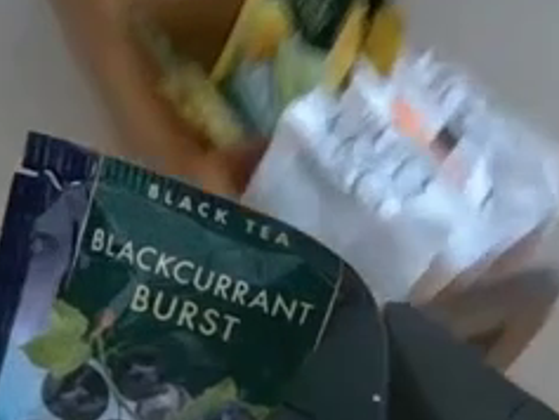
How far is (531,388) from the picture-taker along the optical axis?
253mm

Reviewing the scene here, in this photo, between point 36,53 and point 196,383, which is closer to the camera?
point 196,383

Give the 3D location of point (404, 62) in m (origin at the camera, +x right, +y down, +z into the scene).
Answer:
(0.037, -0.043, 0.225)

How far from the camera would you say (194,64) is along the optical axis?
0.29 metres

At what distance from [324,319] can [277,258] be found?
0.037 feet

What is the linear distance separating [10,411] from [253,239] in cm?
4.5

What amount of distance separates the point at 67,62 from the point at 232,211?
223 mm

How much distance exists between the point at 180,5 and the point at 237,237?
0.603 ft

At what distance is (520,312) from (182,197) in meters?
0.12

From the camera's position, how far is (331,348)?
89mm

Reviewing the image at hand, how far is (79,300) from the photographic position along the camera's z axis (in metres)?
0.12

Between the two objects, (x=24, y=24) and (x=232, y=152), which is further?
(x=24, y=24)

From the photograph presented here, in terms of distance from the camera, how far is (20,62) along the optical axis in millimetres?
308

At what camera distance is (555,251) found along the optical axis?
0.30 m

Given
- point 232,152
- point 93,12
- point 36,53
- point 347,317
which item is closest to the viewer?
point 347,317

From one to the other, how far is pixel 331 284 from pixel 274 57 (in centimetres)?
16.5

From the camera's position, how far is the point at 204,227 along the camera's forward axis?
4.45 inches

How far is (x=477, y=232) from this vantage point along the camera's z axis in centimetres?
18.8

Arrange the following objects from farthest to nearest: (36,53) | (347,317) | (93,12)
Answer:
1. (36,53)
2. (93,12)
3. (347,317)

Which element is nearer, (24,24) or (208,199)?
(208,199)

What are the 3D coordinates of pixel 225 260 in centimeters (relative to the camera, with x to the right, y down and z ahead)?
(-0.8, 0.7, 11.3)

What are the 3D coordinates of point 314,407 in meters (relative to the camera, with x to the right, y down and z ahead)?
(0.003, 0.019, 0.073)

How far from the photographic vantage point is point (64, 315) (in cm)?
11.5
